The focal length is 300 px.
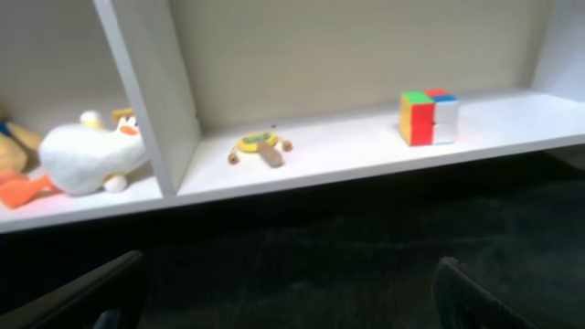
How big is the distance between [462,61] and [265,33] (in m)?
0.294

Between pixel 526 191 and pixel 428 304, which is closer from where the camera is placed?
pixel 428 304

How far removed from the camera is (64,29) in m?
0.365

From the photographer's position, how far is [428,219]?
1.154 ft

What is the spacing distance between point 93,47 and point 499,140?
0.494 m

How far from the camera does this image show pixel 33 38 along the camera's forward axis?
1.199 feet

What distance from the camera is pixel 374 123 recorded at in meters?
0.400

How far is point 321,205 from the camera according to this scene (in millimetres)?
403

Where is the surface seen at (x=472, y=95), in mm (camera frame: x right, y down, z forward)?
(272, -108, 447)

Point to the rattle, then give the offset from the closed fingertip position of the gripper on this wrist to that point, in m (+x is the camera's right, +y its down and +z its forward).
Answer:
[260, 149], offset (-0.036, -0.052, 0.256)

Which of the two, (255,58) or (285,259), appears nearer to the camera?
(285,259)

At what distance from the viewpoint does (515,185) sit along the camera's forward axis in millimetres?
383

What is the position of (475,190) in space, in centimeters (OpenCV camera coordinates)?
(23.8, 3.0, 38.4)

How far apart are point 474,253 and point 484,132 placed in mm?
139

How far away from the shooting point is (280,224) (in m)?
0.380

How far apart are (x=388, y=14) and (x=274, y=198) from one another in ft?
0.980

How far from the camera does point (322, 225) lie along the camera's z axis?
0.368m

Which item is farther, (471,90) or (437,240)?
(471,90)
